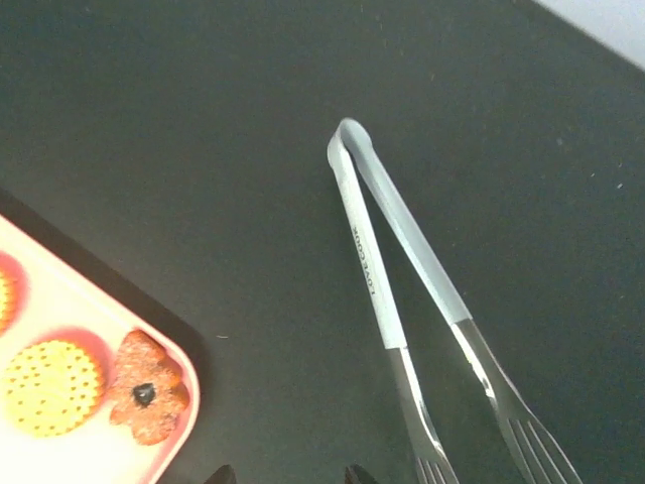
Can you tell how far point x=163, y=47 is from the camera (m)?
0.269 meters
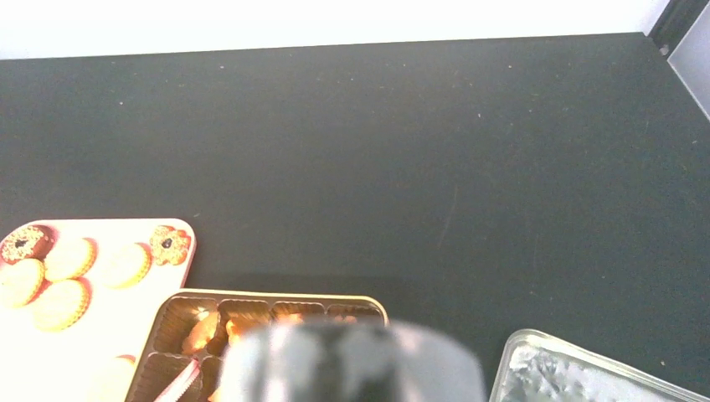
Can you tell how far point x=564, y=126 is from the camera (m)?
0.424 meters
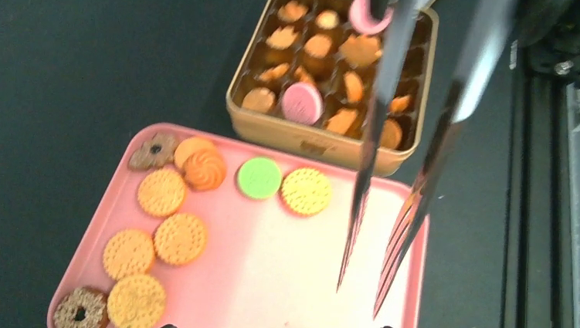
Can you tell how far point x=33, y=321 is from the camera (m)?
0.288 meters
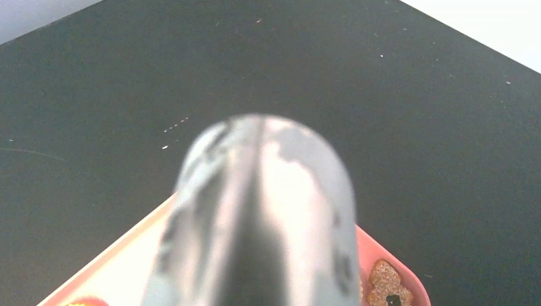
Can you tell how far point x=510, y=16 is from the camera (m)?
0.385 meters
